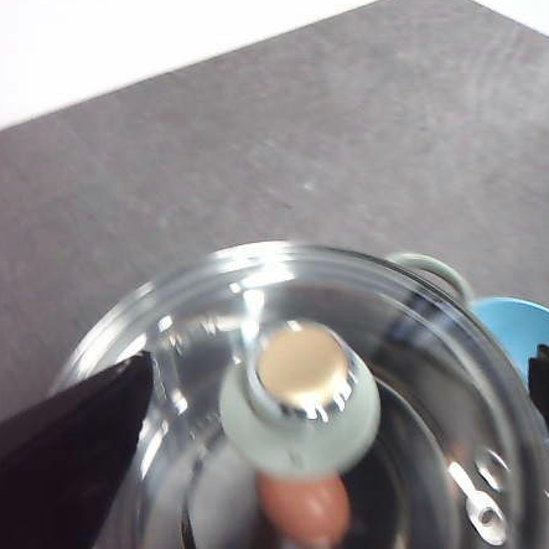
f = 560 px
Q: Is the fingertip distance to the lid at 446,474 shorter than 380 mm?
A: yes
Q: Forward gap along the gripper's pointing direction between gripper tips and the egg? Use millimeters. Answer in a sentence.
A: That'd be 126 mm.
Q: Before grasping the egg, should you move the gripper right?
A: no
